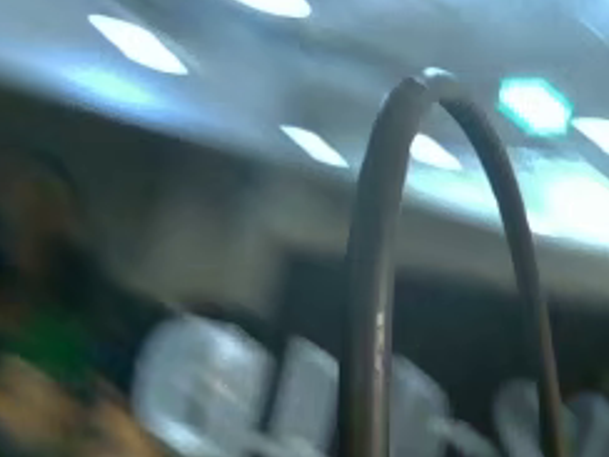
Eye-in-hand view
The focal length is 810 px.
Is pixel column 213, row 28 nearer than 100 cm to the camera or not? Yes.
